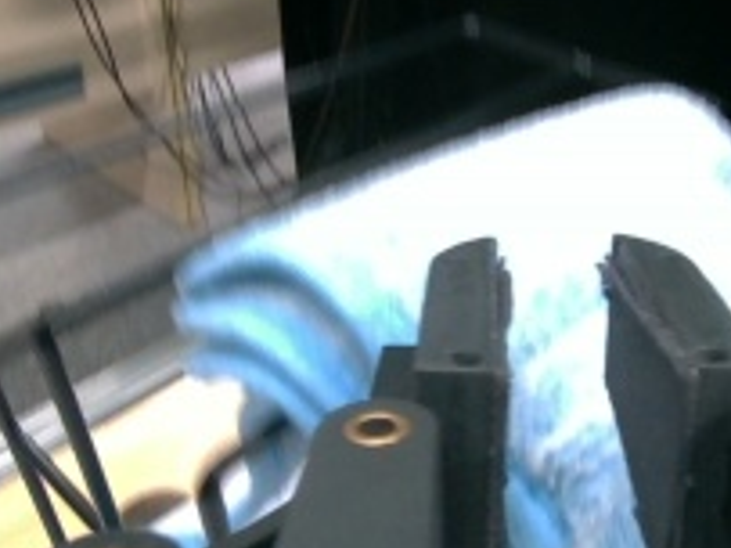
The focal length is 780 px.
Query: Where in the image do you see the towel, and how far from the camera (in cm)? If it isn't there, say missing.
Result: (574, 182), 18 cm
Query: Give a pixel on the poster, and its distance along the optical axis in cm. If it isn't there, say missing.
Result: missing
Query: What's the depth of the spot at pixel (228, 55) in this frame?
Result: Looks like 159 cm.
